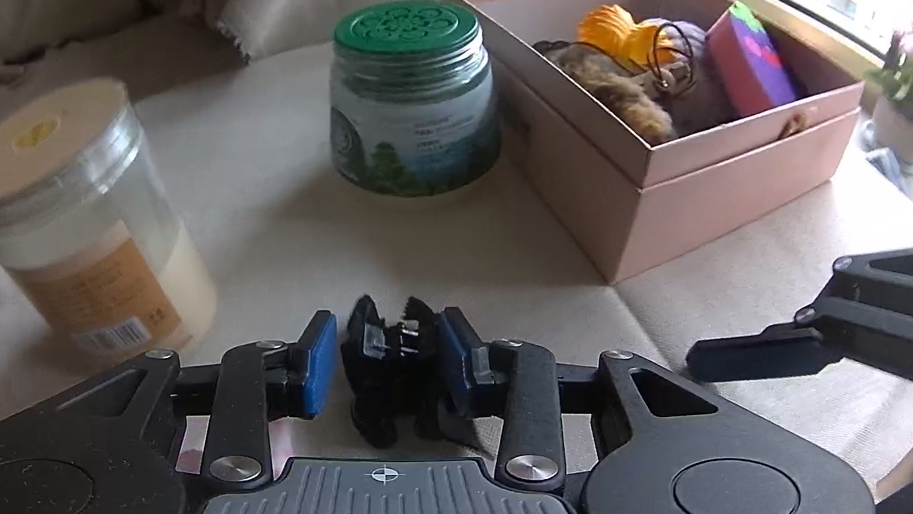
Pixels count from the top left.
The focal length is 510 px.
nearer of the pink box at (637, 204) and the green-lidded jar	pink box
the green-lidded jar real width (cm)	7.3
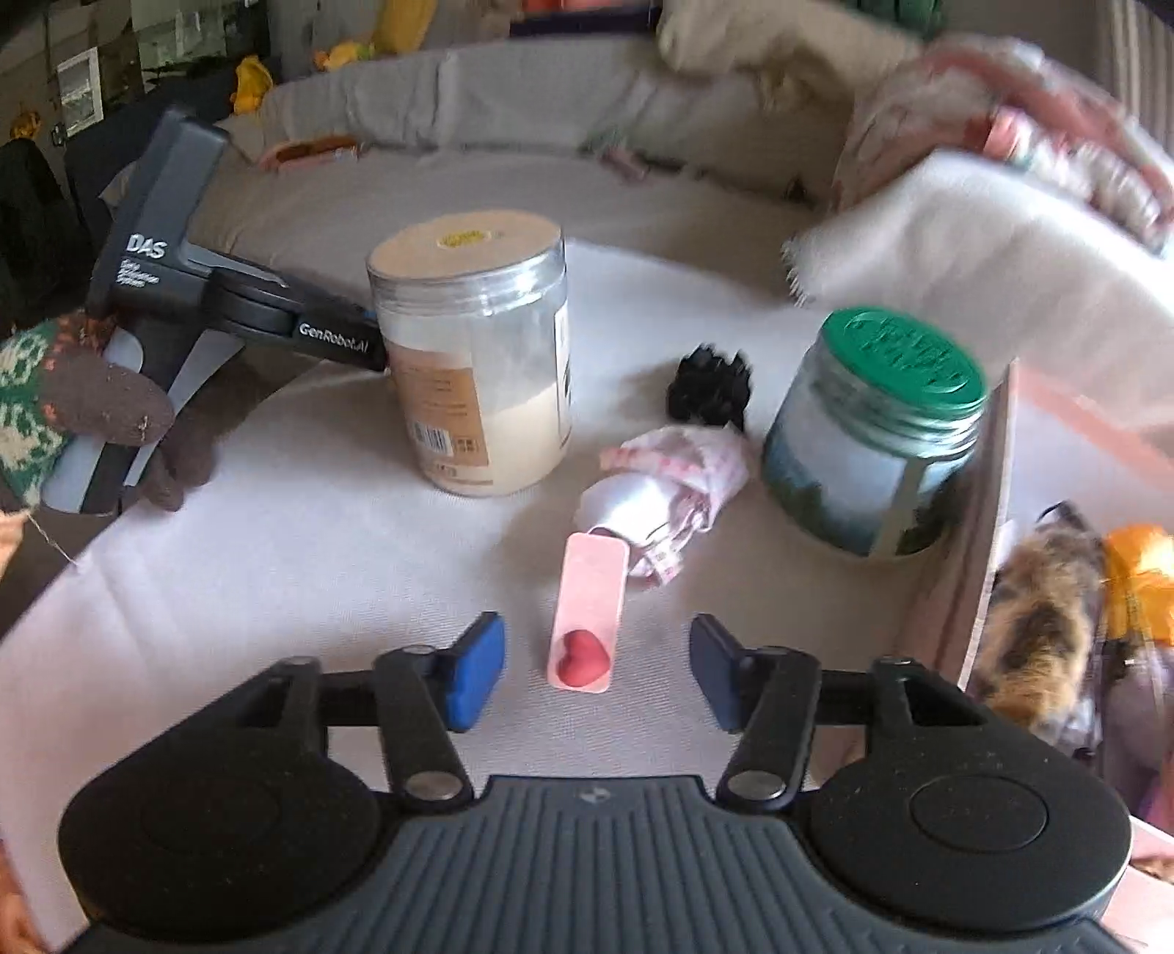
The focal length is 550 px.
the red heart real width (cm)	1.7
